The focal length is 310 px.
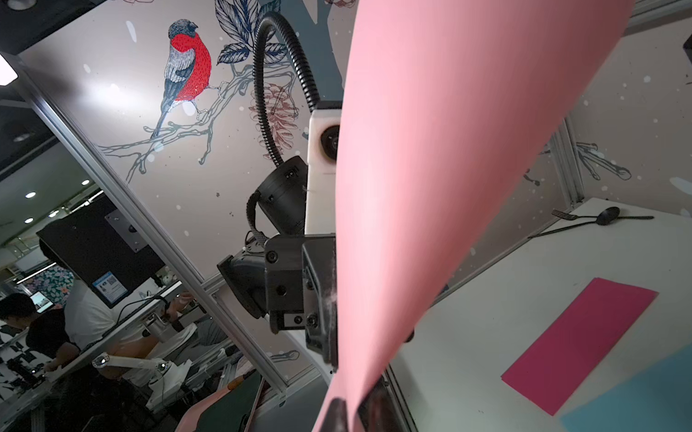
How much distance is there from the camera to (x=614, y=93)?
2.293 feet

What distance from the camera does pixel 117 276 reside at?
82.8 cm

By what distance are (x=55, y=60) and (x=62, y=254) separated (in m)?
0.40

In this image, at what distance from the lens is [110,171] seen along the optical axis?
28.20 inches

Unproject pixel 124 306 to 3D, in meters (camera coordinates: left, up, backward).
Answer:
(0.613, -0.238, -0.865)

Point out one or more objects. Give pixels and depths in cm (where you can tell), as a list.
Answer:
- blue sheet (684, 402): 39.9 cm
- magenta sheet (579, 343): 54.1 cm
- paper (436, 154)

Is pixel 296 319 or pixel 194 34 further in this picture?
pixel 194 34

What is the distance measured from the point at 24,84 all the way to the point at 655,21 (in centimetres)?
118.6

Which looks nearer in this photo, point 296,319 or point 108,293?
point 296,319

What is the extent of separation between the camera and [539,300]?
0.67 meters

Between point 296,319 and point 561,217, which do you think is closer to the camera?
point 296,319

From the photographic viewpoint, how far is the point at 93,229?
2.640 ft

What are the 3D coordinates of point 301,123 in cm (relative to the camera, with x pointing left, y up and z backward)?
(10.7, 21.0, -77.3)

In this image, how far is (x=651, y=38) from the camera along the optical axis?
58.7 centimetres

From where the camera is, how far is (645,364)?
45.9 centimetres

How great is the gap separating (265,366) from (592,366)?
0.76 metres

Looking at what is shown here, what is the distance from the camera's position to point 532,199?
2.989 feet

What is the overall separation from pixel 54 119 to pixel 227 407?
2.714 feet
